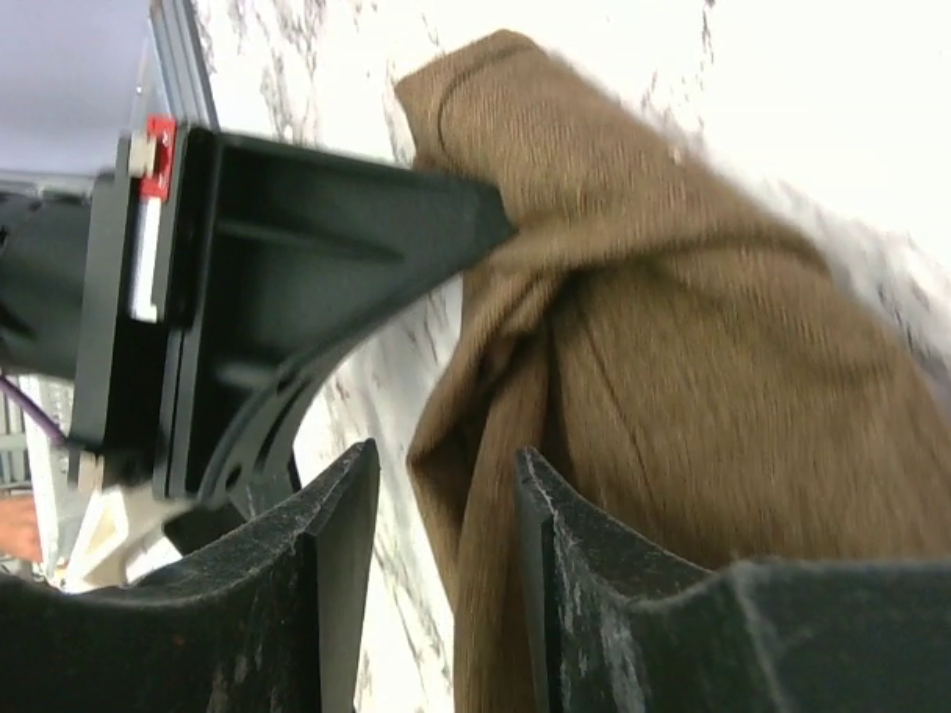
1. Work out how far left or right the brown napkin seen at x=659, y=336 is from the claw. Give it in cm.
5.0 centimeters right
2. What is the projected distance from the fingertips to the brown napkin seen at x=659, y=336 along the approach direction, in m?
0.018 meters
